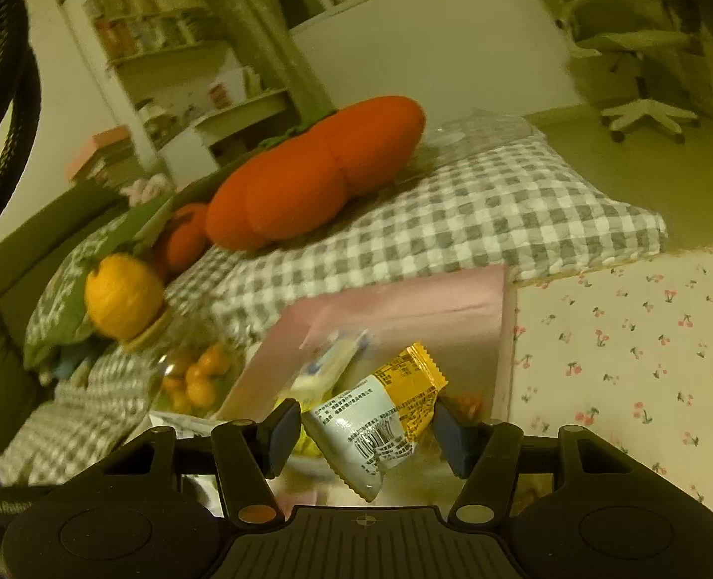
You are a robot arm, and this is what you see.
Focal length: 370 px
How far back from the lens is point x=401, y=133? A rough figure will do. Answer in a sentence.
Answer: I'd estimate 44 centimetres.
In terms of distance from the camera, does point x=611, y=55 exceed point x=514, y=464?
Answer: Yes
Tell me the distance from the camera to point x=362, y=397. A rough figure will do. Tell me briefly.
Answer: 13 centimetres or so.
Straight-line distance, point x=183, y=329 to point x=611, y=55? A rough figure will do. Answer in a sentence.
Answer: I get 197 centimetres.
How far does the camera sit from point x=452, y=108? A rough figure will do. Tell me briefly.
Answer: Roughly 191 centimetres.
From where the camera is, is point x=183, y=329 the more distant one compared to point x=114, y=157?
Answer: No
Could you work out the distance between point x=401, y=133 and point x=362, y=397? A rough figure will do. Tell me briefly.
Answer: Roughly 39 centimetres.
